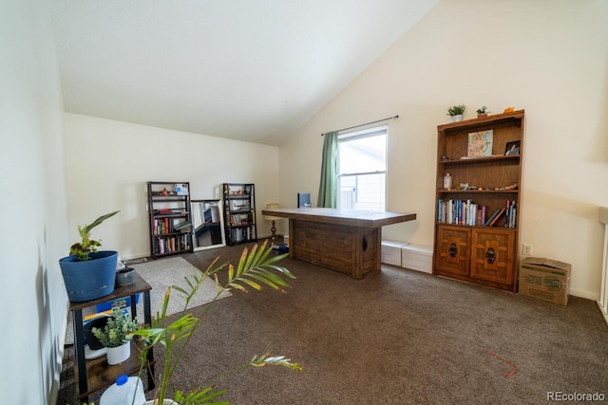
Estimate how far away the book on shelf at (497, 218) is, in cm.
264.3
